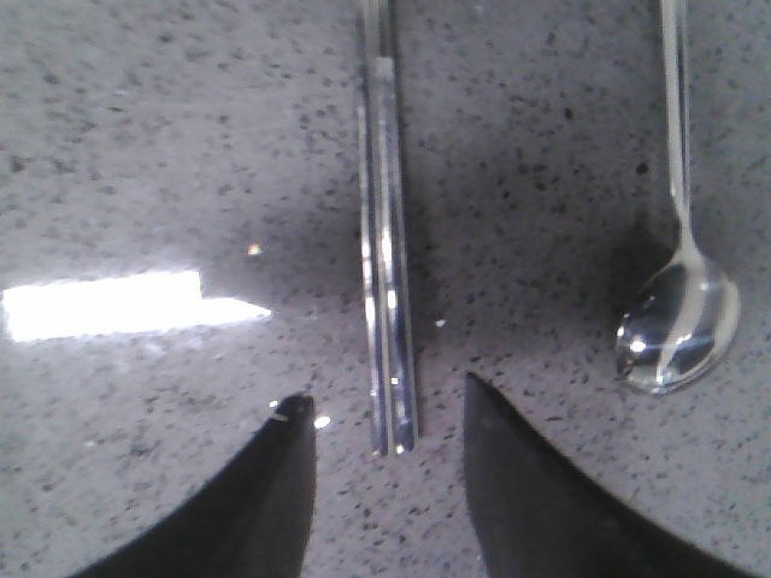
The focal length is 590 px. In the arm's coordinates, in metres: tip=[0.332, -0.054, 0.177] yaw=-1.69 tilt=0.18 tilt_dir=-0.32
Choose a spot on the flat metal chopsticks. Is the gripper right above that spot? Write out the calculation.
Flat metal chopsticks: at (388, 253)
Going straight down, the gripper lands at: (387, 346)
Error right in the image ~ 0.001 m
Error up in the image ~ 0.028 m
Image right, in the arm's axes = (cos(yaw), sin(yaw)) = (cos(-1.69), sin(-1.69)) = (-0.119, -0.993)
Image up, in the arm's axes = (-sin(yaw), cos(yaw)) = (0.993, -0.119)
Move = error right * image right + error up * image up = 0.001 * (-0.119, -0.993) + 0.028 * (0.993, -0.119) = (0.028, -0.004) m
New position = tip + move = (0.332, -0.054) + (0.028, -0.004) = (0.360, -0.058) m
Distance to move = sqrt(0.028**2 + (-0.004)**2) = 0.028 m
Lined up (within 0.02 m)? 0.028 >= 0.02, so no
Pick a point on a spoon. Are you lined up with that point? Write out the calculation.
Spoon: at (677, 316)
Going straight down, the gripper lands at: (387, 346)
Error right in the image ~ 0.084 m
Error up in the image ~ 0.008 m
Image right, in the arm's axes = (cos(yaw), sin(yaw)) = (cos(-1.69), sin(-1.69)) = (-0.119, -0.993)
Image up, in the arm's axes = (-sin(yaw), cos(yaw)) = (0.993, -0.119)
Move = error right * image right + error up * image up = 0.084 * (-0.119, -0.993) + 0.008 * (0.993, -0.119) = (-0.002, -0.084) m
New position = tip + move = (0.332, -0.054) + (-0.002, -0.084) = (0.330, -0.138) m
Distance to move = sqrt((-0.002)**2 + (-0.084)**2) = 0.084 m
Lined up (within 0.02 m)? 0.084 >= 0.02, so no
